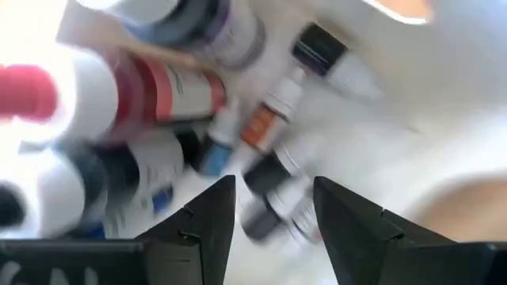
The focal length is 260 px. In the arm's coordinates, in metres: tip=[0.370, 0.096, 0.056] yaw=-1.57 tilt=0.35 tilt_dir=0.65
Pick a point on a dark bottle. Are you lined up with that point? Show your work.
Dark bottle: pixel (269, 207)
Where the gripper would land: (287, 174)
Error right in the picture ≈ -0.009 m
Error up in the picture ≈ -0.019 m
Picture right, in the arm's axes = (cos(yaw), sin(yaw)) = (cos(-1.57), sin(-1.57)) = (0.001, -1.000)
Picture up, in the arm's axes = (-sin(yaw), cos(yaw)) = (1.000, 0.001)
Move = error right · picture right + error up · picture up = -0.009 · (0.001, -1.000) + (-0.019) · (1.000, 0.001) = (-0.019, 0.009) m
Goal = tip + move = (0.370, 0.096) + (-0.019, 0.009) = (0.351, 0.105) m
Distance to move = √((-0.019)² + 0.009²) = 0.021 m
Lined up (within 0.02 m)? 0.021 ≥ 0.02, so no
